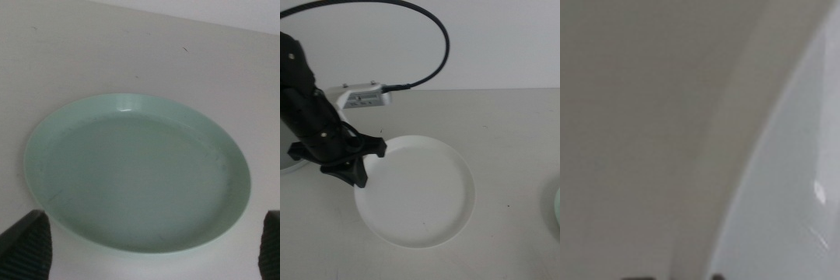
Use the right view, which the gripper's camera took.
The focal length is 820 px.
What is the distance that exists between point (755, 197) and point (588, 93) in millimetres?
77

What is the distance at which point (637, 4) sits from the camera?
0.638ft

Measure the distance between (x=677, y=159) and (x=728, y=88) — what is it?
22 mm

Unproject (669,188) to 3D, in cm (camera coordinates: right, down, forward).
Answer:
(-0.7, 1.2, 20.5)

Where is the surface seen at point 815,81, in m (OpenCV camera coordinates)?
(0.015, -0.008, 0.110)

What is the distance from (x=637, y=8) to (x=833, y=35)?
0.302 ft

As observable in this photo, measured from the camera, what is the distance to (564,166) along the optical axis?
195mm

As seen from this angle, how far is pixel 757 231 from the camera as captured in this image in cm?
11.9

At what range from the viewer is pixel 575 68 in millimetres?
192

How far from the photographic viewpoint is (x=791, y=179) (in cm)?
11.7

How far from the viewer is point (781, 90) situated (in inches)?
6.74

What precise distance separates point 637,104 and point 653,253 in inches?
1.51

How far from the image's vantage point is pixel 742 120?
0.19 meters

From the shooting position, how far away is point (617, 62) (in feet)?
0.64

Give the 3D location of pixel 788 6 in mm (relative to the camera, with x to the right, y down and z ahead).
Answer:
(20, -30, 189)

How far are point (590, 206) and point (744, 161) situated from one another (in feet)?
0.15

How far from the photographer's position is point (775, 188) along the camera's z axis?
0.384 ft
